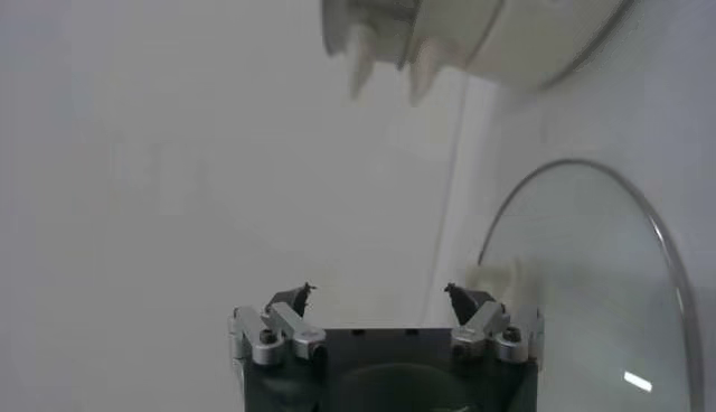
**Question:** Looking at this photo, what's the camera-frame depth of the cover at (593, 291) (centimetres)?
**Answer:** 24.2 centimetres.

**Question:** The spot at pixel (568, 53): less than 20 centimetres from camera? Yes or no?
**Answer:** No.

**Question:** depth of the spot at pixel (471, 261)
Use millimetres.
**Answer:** 462 millimetres.

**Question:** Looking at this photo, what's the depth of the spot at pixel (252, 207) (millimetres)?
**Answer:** 613 millimetres.

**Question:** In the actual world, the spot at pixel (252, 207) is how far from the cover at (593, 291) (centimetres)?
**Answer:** 50.2 centimetres.

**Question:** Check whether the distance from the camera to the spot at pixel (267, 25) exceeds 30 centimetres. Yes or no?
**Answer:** Yes.

